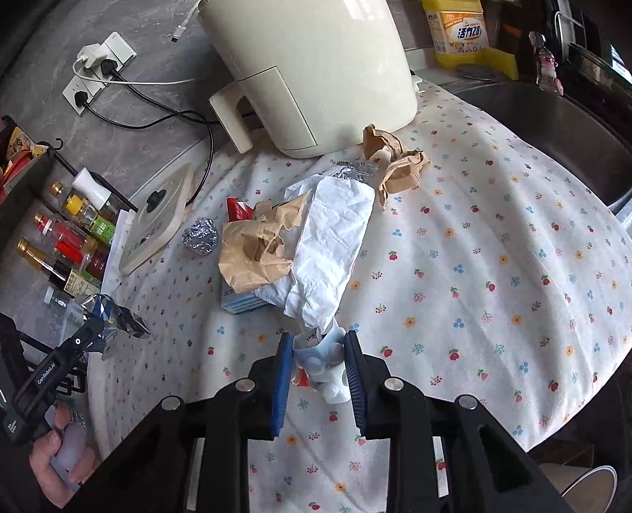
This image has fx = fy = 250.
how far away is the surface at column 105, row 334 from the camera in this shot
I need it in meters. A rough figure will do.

It's 0.18 meters away.

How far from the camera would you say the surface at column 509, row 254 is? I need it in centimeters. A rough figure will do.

About 15 centimeters from the camera.

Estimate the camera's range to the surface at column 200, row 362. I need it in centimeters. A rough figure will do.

Depth: 20 centimeters.

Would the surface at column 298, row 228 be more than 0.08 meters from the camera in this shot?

yes

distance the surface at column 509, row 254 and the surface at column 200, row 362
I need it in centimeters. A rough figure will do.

approx 28 centimeters

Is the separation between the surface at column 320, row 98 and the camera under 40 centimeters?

yes

